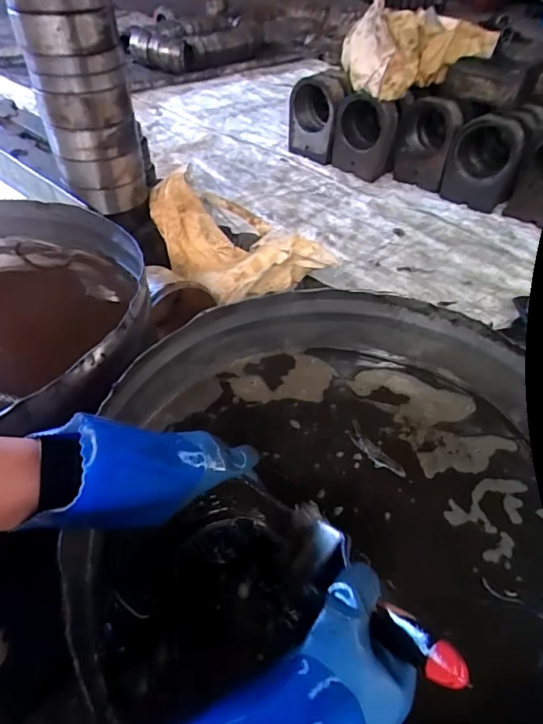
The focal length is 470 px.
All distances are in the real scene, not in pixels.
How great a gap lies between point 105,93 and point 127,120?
79 mm

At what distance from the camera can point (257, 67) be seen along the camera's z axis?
205.2 cm

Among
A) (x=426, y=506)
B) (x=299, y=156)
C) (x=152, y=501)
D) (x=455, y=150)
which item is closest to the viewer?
(x=152, y=501)

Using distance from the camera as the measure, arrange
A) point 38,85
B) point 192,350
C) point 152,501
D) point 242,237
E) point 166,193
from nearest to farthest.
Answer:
point 152,501, point 192,350, point 38,85, point 166,193, point 242,237

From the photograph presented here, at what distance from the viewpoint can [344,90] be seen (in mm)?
1475

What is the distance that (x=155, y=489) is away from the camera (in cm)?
33.0

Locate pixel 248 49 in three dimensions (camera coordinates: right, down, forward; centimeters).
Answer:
(-9.9, -134.2, 201.0)

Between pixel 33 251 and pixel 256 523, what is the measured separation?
594 millimetres

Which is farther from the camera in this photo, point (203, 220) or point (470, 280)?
point (470, 280)

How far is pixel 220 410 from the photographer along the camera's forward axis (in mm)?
591

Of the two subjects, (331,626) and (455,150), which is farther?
(455,150)

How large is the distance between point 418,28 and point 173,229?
3.408ft

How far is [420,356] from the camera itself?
2.164ft

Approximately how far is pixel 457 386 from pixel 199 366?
35.2 cm

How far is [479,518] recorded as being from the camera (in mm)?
519

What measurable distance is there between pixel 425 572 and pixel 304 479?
0.15 m

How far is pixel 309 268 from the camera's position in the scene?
100.5cm

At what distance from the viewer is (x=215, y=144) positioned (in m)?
1.64

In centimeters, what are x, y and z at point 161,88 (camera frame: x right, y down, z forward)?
(-45.1, -112.0, 191.7)

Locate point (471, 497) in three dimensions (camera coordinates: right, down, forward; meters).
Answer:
(0.227, 0.155, 0.533)

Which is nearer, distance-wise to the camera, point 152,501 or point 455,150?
point 152,501

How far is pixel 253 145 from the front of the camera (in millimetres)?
1638

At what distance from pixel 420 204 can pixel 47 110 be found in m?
1.06
